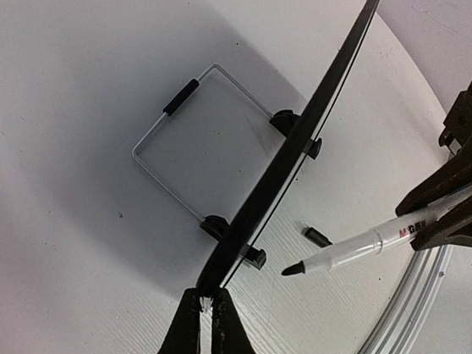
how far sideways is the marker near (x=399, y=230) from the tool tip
6.8 cm to the right.
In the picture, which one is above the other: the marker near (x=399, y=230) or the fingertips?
The marker near (x=399, y=230).
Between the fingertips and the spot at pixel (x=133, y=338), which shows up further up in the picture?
The fingertips.
